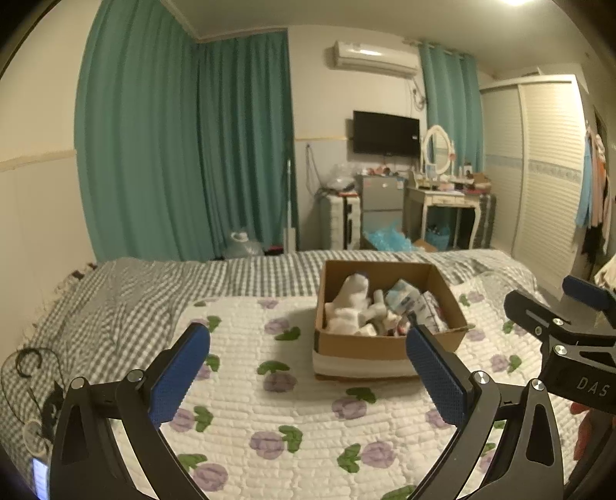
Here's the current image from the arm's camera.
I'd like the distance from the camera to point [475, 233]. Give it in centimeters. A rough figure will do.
201 cm
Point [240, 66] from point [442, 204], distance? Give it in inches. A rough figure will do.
91 in
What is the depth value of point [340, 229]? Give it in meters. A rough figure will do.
1.91 m
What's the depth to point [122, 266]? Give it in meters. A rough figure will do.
0.64 m
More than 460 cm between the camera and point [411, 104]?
nope
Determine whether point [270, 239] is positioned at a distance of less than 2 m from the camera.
nope
